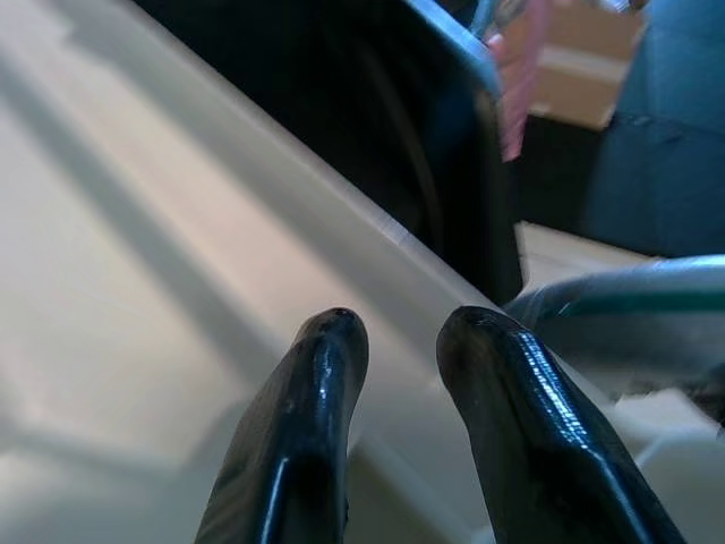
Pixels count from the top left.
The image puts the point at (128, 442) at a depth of 12.4 cm.
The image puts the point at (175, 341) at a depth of 14.1 cm.
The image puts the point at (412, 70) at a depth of 22.1 cm.
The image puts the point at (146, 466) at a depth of 12.1 cm.
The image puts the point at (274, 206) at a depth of 17.1 cm.
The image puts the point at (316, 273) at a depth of 16.1 cm.
